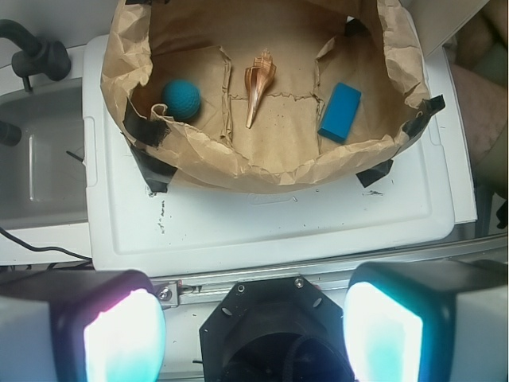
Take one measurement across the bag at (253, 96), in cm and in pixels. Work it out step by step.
True size ≈ 24.9 cm
Edges: (104, 96), (429, 96)
Apparent size = 429 - 104 = 325 px
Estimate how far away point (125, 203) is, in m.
0.295
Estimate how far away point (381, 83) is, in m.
0.293
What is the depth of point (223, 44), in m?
0.308
